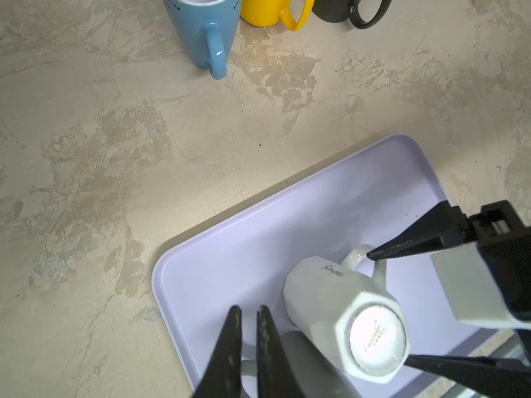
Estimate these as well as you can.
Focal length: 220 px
[INFO] TCP move to the handle seen at (210, 29) (L/R, U/D, F/B): left by 4.1 centimeters, up by 12.2 centimeters, forward by 19.1 centimeters
[INFO] jaw tip to the yellow cup seen at (261, 15) distance: 32.6 centimeters
[INFO] the black cup seen at (325, 13) left or right of hand: right
